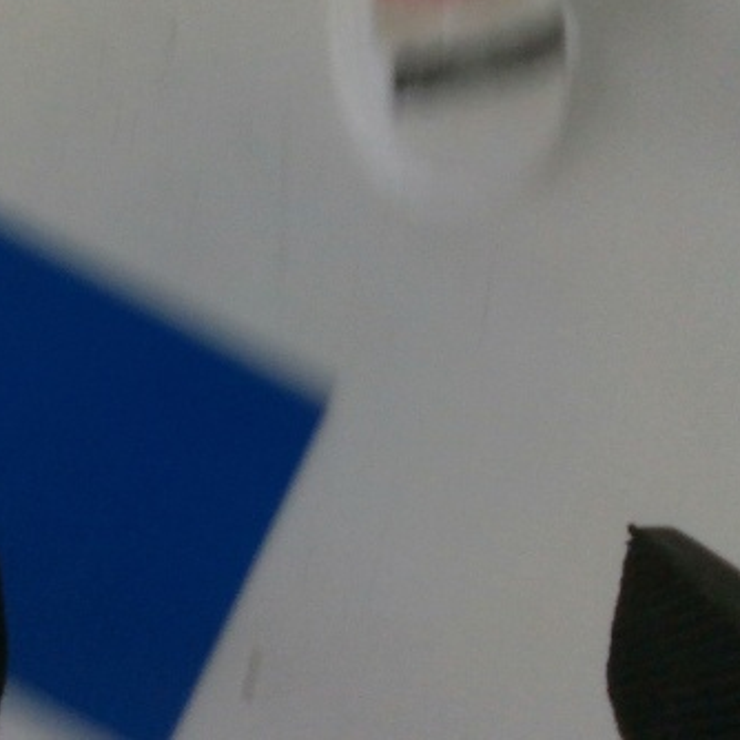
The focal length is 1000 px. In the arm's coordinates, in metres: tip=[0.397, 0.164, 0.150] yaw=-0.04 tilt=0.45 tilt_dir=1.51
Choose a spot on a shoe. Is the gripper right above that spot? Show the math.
Shoe: at (457, 34)
Where the gripper would land: (272, 524)
Gap right in the picture: about 0.040 m
Gap up in the picture: about 0.109 m
Picture right, in the arm's axes = (cos(yaw), sin(yaw)) = (cos(-0.04), sin(-0.04)) = (0.999, -0.040)
Picture up, in the arm's axes = (-sin(yaw), cos(yaw)) = (0.040, 0.999)
Move = gap right * picture right + gap up * picture up = 0.040 * (0.999, -0.040) + 0.109 * (0.040, 0.999) = (0.044, 0.107) m
Target = tip + move = (0.397, 0.164) + (0.044, 0.107) = (0.441, 0.271) m
Length of the move = sqrt(0.044^2 + 0.107^2) = 0.116 m
Lined up (within 0.02 m)? 0.116 >= 0.02, so no
